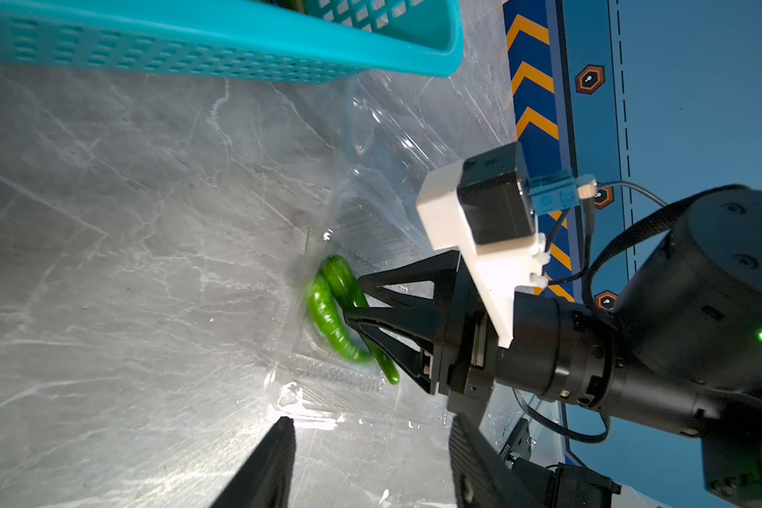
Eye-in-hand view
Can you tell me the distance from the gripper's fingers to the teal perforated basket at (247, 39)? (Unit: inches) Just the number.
4.8
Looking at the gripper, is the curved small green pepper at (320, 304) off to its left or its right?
left
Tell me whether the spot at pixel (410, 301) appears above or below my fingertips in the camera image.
above
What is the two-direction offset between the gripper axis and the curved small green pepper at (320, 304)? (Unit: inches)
1.6 left, 1.5 down
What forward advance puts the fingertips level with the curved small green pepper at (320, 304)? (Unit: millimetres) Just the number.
121
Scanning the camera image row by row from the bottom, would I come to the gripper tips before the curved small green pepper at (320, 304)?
yes
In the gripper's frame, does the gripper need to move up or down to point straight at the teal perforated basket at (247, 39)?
up
